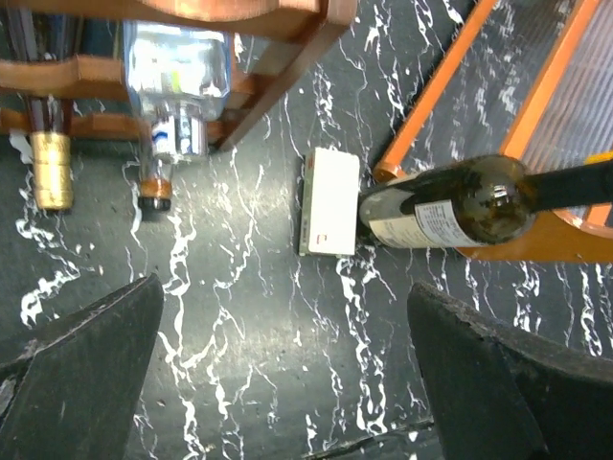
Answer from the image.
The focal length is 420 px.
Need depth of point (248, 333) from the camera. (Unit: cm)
44.2 cm
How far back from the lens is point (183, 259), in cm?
41.9 cm
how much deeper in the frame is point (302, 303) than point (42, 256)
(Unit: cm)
9.9 cm
